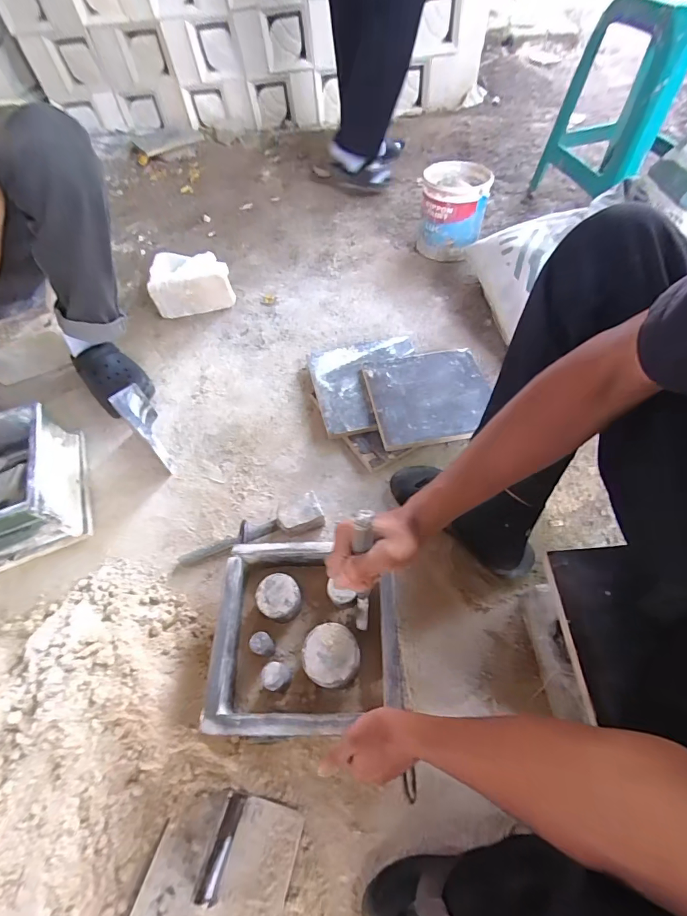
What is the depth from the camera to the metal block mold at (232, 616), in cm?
56.6
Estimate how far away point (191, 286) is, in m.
1.056
